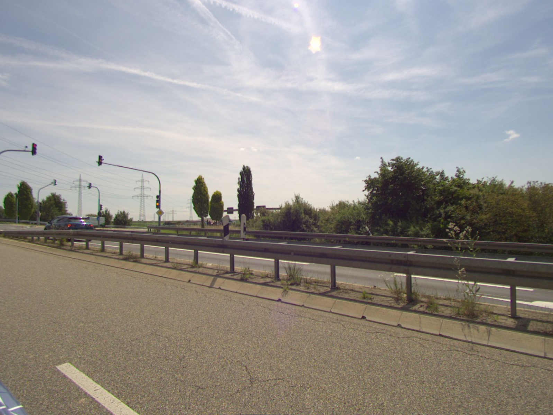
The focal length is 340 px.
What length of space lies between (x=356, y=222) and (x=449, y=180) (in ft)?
19.7

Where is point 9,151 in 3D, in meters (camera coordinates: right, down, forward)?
(-19.19, -3.87, 23.89)

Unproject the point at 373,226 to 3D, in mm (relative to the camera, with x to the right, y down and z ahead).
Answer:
(5833, 1107, 21107)

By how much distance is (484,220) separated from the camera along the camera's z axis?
57.8 feet

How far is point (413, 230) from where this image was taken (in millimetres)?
18458

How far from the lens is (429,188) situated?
20.1 metres

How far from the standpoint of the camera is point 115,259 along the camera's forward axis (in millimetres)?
10031

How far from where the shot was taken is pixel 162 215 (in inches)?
1324

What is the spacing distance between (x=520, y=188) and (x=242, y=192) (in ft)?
144

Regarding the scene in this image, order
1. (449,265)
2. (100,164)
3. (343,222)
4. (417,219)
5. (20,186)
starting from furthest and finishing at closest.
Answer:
(20,186)
(100,164)
(343,222)
(417,219)
(449,265)

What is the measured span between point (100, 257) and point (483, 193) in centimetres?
1825

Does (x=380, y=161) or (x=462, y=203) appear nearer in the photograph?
(x=462, y=203)

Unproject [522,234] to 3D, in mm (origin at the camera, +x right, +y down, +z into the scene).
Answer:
(12358, 1328, 17973)

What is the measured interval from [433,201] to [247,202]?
40878mm

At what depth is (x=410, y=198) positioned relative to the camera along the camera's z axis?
20.9m

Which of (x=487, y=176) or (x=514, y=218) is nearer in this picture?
(x=514, y=218)

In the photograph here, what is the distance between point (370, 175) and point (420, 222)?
4.45m

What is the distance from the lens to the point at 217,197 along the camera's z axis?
49.8 m

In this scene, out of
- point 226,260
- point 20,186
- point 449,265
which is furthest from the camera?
point 20,186

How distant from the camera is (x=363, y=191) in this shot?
2477 centimetres

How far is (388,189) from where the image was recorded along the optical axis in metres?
21.6

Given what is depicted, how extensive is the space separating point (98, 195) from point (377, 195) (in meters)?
41.0
